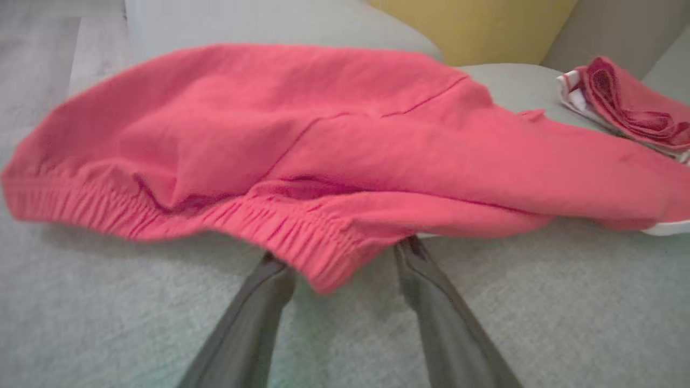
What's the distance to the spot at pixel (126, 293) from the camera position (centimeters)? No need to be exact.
roughly 10 cm
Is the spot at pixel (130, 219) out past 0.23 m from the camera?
no
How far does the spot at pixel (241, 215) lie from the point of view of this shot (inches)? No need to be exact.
roughly 4 in
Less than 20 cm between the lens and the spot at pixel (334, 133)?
yes
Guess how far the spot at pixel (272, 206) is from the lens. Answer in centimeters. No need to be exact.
roughly 10 cm
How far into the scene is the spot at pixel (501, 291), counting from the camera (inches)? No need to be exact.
roughly 5 in
